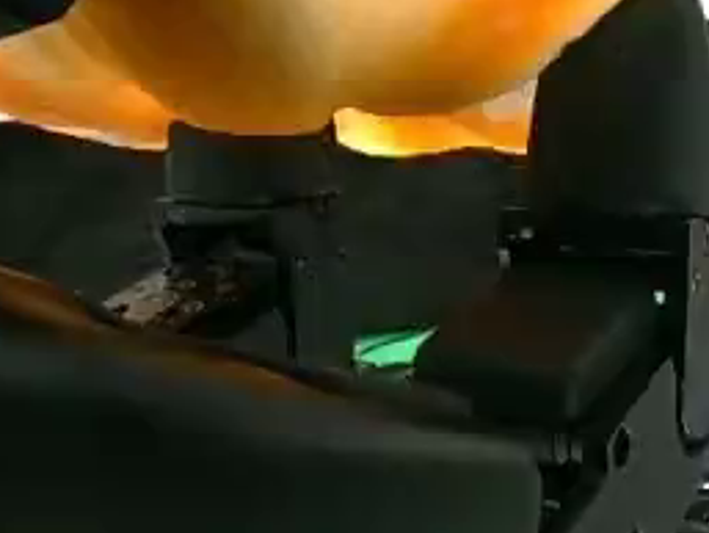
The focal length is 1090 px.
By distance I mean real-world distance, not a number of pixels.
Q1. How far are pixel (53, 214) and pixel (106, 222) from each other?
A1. 3.4 cm.

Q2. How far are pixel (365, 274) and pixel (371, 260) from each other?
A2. 1.0 cm.

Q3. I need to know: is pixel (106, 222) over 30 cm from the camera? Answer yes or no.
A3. Yes.

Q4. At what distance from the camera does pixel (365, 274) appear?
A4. 73.9 cm.

